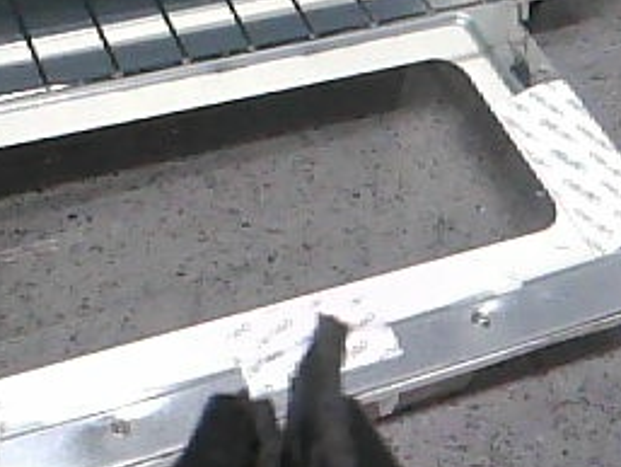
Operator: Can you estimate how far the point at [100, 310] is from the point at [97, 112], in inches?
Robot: 3 in
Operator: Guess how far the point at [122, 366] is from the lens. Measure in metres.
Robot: 0.35 m
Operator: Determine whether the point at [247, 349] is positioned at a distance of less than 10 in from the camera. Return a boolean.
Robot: false
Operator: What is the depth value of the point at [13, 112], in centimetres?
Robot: 40 cm
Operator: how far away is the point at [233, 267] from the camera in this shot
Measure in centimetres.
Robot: 42 cm
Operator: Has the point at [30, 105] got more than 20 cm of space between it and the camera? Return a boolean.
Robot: true
